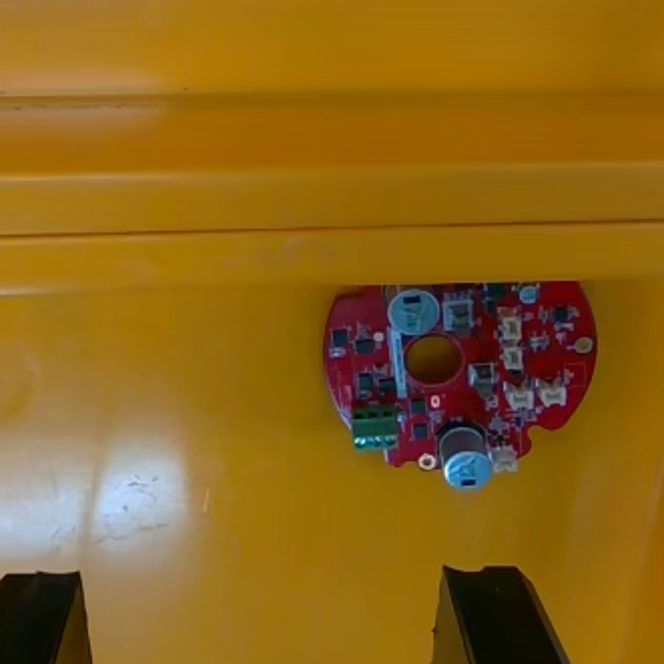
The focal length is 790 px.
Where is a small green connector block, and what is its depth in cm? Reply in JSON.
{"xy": [372, 428], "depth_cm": 26.8}
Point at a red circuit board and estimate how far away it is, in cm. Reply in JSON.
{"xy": [556, 348], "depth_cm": 26.3}
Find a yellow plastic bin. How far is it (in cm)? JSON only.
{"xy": [117, 13], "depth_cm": 22.8}
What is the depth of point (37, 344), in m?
0.262
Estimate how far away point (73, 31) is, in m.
0.229
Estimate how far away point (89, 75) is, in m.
0.234
